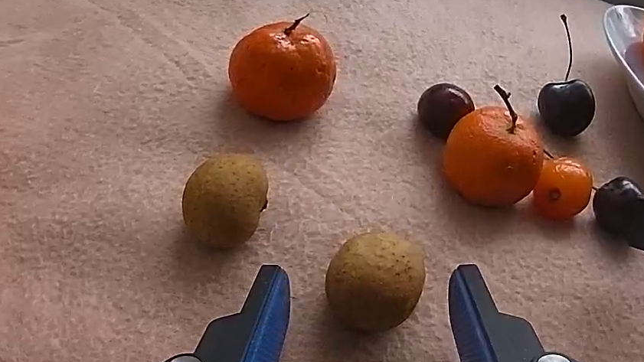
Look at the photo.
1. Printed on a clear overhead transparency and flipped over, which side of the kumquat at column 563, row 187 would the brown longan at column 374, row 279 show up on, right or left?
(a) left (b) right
b
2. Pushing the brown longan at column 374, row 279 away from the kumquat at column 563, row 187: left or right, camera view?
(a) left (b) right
a
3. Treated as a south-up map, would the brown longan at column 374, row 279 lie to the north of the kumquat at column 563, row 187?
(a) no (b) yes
b
